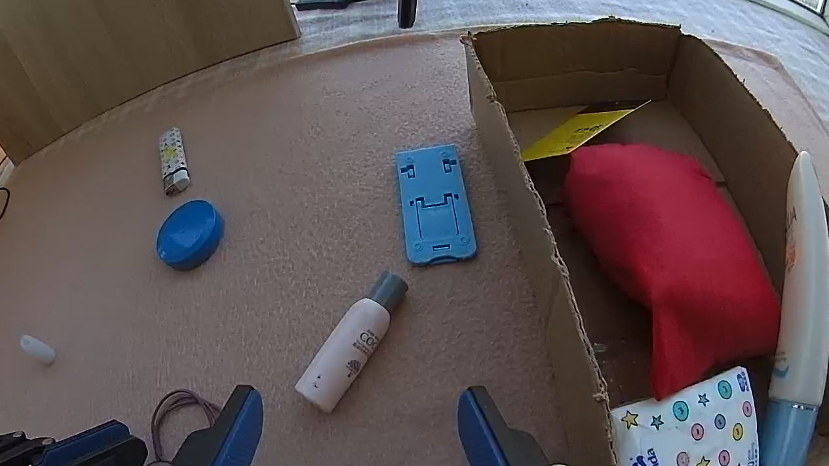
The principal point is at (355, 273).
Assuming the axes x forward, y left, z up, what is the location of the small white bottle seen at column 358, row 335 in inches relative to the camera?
[7.1, 0.0, -0.8]
